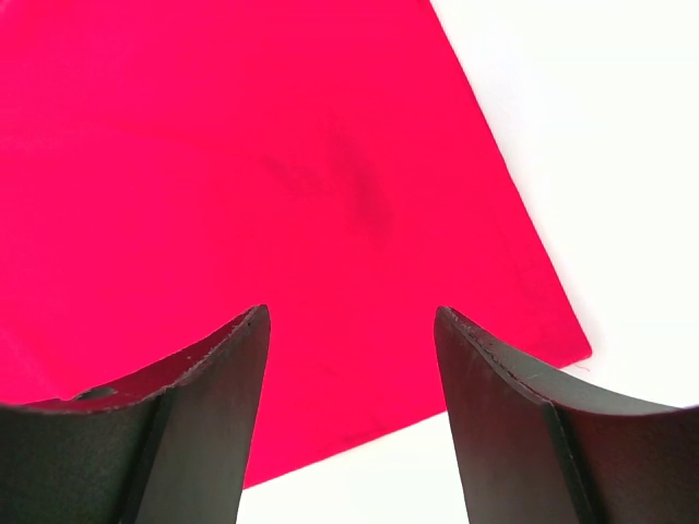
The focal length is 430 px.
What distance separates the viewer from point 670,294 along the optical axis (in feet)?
0.94

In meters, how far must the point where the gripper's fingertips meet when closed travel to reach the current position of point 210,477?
0.07

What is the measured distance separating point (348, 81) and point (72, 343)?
317mm

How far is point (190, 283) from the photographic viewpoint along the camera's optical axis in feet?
1.12

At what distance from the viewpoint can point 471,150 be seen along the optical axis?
0.30m

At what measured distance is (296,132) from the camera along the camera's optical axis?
313 mm

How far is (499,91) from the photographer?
0.29m

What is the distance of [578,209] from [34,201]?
1.400 feet

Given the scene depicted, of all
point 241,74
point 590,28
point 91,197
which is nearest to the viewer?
point 590,28

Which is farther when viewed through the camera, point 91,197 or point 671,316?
point 91,197

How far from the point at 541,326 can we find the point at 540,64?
18.0 centimetres

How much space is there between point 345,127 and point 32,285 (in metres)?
0.30

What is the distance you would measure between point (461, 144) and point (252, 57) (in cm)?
16.5

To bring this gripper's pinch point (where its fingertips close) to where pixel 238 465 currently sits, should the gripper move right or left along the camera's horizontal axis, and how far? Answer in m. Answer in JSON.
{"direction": "left", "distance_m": 0.029}

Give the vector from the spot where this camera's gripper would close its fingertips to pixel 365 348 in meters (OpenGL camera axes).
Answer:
(0.009, -0.047, -0.177)

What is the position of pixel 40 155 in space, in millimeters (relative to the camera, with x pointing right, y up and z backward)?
(-259, 90, -348)

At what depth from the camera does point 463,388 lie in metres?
0.11

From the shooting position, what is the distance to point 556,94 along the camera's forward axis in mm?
283

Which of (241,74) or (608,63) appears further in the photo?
(241,74)

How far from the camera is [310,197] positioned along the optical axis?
318 mm

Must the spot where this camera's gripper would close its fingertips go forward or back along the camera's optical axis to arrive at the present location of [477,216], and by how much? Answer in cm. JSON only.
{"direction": "forward", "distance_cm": 15.1}

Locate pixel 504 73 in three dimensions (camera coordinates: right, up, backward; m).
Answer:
(0.101, 0.129, -0.287)

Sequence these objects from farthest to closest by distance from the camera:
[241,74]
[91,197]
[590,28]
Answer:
[91,197] → [241,74] → [590,28]

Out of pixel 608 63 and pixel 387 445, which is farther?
pixel 387 445

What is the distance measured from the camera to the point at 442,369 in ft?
0.44

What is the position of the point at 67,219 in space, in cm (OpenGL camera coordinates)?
(-23.9, 3.7, -35.1)

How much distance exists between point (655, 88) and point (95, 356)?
18.44 inches
